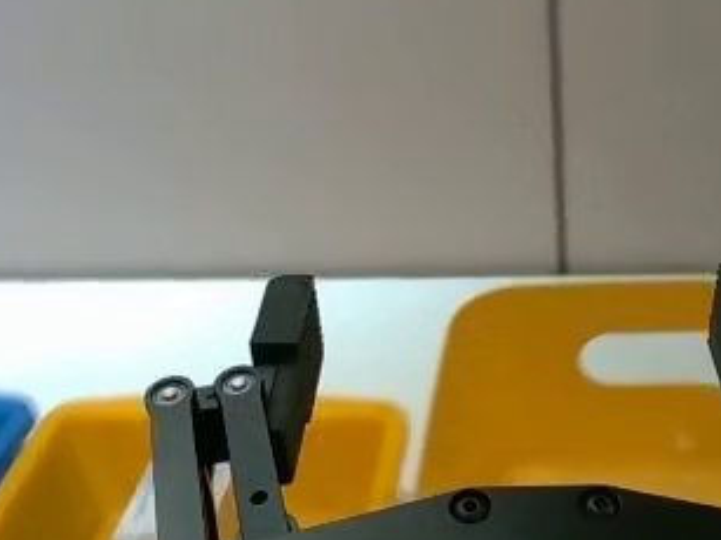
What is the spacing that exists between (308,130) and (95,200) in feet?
0.535

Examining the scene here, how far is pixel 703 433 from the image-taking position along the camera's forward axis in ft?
1.451

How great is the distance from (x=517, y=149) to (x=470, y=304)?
0.176 meters

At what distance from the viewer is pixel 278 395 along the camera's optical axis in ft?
0.516

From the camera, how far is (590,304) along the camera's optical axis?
41.4 centimetres

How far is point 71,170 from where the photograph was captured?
622 millimetres

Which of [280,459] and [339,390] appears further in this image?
[339,390]

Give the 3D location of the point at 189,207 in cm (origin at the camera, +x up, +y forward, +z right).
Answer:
(4.2, 62.1, -11.1)

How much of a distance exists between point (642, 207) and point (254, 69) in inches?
9.73

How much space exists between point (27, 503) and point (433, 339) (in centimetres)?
24.2

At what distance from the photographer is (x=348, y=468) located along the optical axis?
0.446 m

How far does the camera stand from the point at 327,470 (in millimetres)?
450

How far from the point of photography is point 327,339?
0.584 meters

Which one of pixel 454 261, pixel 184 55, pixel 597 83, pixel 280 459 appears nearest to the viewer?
pixel 280 459

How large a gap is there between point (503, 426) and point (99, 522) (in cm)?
20.5

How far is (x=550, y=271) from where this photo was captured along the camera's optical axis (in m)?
0.592

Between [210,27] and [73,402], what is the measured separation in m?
0.221

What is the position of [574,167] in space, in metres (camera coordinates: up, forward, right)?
(0.061, 0.542, 0.128)

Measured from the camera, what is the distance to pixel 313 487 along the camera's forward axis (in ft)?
1.505

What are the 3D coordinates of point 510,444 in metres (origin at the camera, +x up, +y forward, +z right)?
(-0.086, 0.458, 0.074)

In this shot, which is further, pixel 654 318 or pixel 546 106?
pixel 546 106

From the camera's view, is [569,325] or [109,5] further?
[109,5]

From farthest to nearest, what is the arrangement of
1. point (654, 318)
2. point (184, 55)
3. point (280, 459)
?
1. point (184, 55)
2. point (654, 318)
3. point (280, 459)
